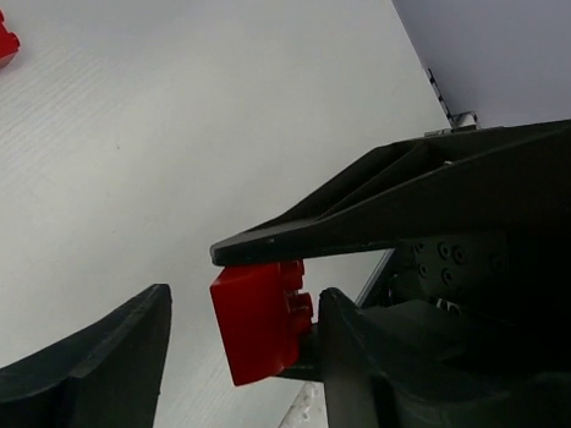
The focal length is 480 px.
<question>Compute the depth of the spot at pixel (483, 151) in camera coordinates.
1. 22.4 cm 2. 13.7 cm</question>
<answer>2. 13.7 cm</answer>
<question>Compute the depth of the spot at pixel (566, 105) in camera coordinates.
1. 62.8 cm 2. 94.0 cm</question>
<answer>1. 62.8 cm</answer>
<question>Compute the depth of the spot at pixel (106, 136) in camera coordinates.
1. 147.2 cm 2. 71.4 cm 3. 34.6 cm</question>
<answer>3. 34.6 cm</answer>
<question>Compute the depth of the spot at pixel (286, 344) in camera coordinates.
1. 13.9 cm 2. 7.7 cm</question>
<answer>1. 13.9 cm</answer>
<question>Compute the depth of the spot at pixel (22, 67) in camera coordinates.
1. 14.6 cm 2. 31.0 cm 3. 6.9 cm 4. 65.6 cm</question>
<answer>2. 31.0 cm</answer>
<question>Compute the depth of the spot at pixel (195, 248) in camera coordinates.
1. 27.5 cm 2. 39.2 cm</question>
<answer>2. 39.2 cm</answer>
